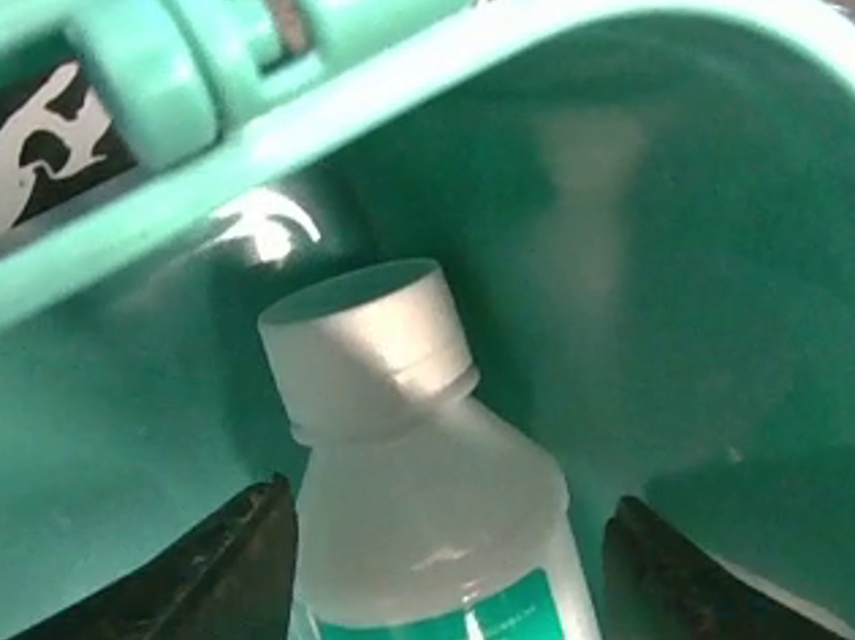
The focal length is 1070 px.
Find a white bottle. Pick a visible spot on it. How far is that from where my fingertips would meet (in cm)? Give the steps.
Where the fingertips would meet: pixel (442, 522), depth ≈ 14.9 cm
White bottle: pixel (441, 584), depth ≈ 15.4 cm
Ahead = object depth - fingertip depth = 15.4 - 14.9 = 0.5 cm
Right of the fingertips ≈ 0.0 cm
Down from the fingertips ≈ 1.0 cm
Distance = √(ahead² + right² + down²) = √(0.5² + 0.0² + 1.0²) = 1.1 cm
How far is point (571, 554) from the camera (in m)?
0.16
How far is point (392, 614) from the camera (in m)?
0.15
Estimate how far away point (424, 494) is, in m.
0.15
